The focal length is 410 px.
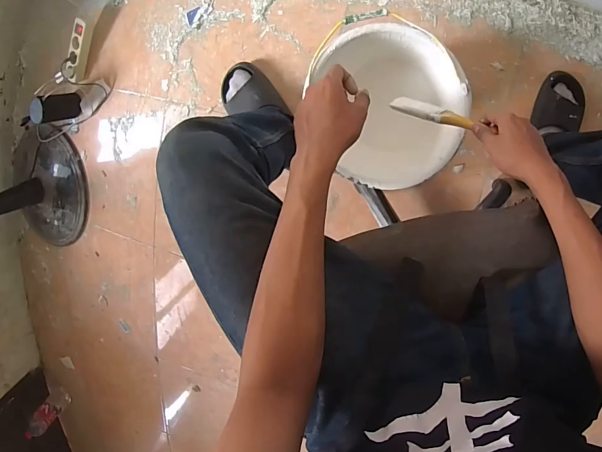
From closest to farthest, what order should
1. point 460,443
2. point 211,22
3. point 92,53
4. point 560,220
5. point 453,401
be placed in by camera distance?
point 460,443 < point 453,401 < point 560,220 < point 211,22 < point 92,53

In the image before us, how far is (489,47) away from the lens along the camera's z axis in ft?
2.466

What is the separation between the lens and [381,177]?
2.307ft

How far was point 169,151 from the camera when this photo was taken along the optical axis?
1.374 feet

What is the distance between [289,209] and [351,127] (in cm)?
11.7

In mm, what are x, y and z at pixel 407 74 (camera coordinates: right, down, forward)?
(203, -300, 739)

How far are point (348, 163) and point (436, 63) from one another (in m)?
0.244

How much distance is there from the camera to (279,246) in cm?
38.8

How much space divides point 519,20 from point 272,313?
2.668 ft

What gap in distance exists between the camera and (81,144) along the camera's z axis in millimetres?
1071

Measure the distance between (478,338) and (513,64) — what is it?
0.655m

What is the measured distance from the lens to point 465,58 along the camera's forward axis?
77.7cm

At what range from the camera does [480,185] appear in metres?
0.860

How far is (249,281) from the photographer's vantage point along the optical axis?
405 millimetres

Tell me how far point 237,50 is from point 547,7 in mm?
728

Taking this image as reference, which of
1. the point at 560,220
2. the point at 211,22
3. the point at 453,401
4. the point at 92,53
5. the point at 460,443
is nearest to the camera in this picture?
the point at 460,443

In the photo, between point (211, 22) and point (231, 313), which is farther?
point (211, 22)

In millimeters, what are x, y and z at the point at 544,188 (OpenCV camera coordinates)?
(264, -39, 383)

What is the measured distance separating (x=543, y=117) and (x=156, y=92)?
0.935 meters

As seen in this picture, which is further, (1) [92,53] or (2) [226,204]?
(1) [92,53]

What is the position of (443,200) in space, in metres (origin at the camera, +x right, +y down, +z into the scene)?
(0.326, -0.057, 0.883)

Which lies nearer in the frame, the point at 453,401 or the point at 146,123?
the point at 453,401

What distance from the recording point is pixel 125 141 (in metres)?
1.031
